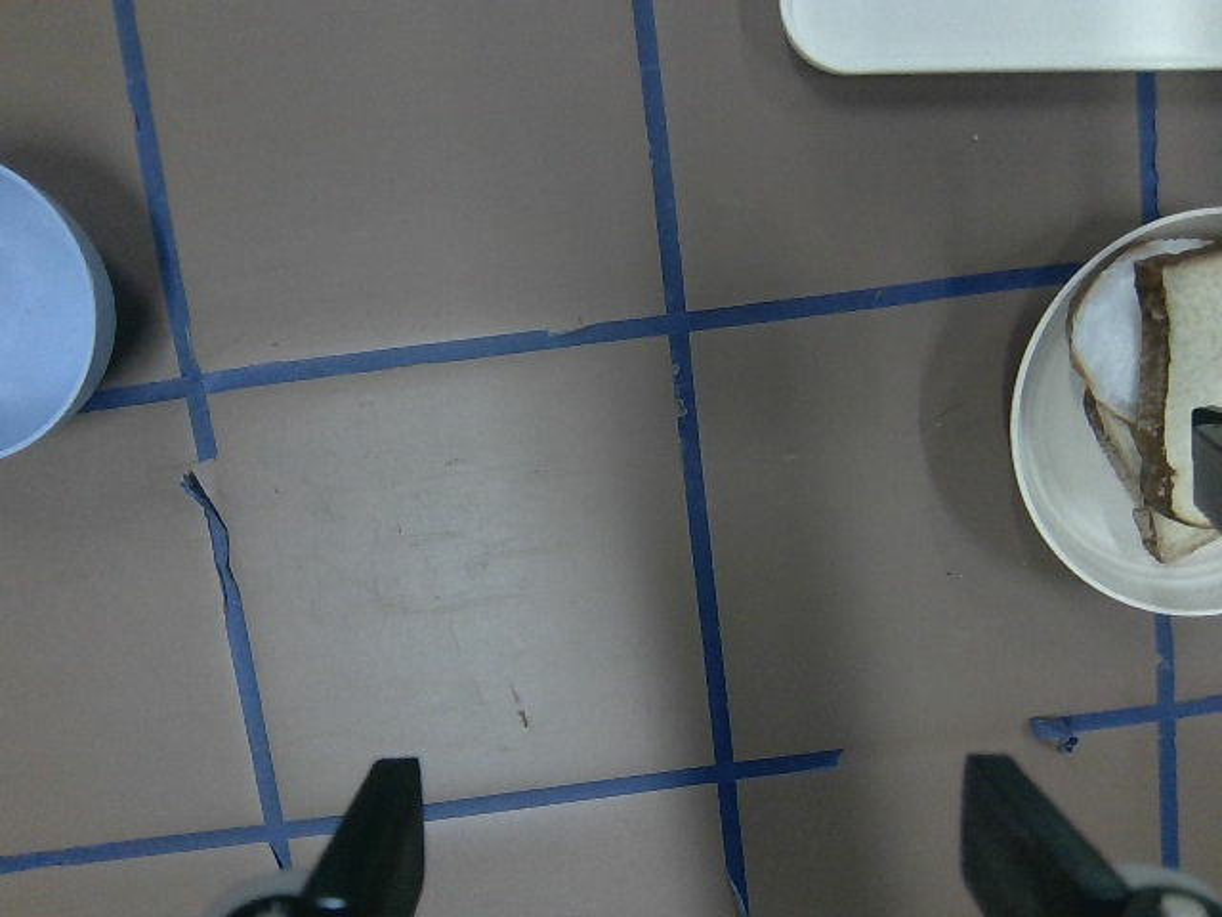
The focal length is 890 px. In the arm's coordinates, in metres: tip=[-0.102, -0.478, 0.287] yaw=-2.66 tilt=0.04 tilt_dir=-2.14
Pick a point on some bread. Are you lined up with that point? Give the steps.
Bread: at (1177, 285)
Spot straight below the gripper: (624, 521)
Offset right in the picture: about 0.244 m
Offset up in the picture: about 0.109 m
Picture right, in the arm's axes = (cos(yaw), sin(yaw)) = (cos(-2.66), sin(-2.66)) = (-0.886, -0.463)
Picture up, in the arm's axes = (-sin(yaw), cos(yaw)) = (0.463, -0.886)
Move = offset right * picture right + offset up * picture up = 0.244 * (-0.886, -0.463) + 0.109 * (0.463, -0.886) = (-0.166, -0.210) m
Target = tip + move = (-0.102, -0.478) + (-0.166, -0.210) = (-0.268, -0.688) m
Distance to move = sqrt((-0.166)^2 + (-0.210)^2) = 0.268 m
Lined up (within 0.02 m)? 0.268 >= 0.02, so no
